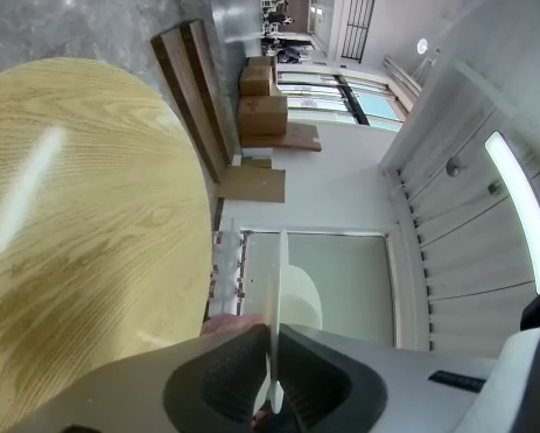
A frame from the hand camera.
The spot at x=146, y=318 or the spot at x=416, y=156: which one is farther away from the camera? Reply in plain English.

Of the spot at x=146, y=318 and the spot at x=416, y=156, the one sitting further away is the spot at x=416, y=156.

Say whether the spot at x=154, y=335 is located less than 0.1m from the camera that shot this. True or false?

false

Need the farther of the spot at x=337, y=257 and the spot at x=348, y=134 from the camera. Reply in plain English.

Of the spot at x=337, y=257 and the spot at x=348, y=134, the camera is farther from the spot at x=348, y=134.

For this image, is the spot at x=407, y=204 less than 1m away from the camera? True or false?

false

Now find how far the spot at x=154, y=335 is from the spot at x=348, y=134. Reply in plain English.

The Euclidean distance from the spot at x=348, y=134 to the spot at x=154, y=335 measures 3.63m.

If I'm looking through this camera, how far away is the spot at x=221, y=203? Reply in plain English.

The spot at x=221, y=203 has a depth from the camera of 2.40m.

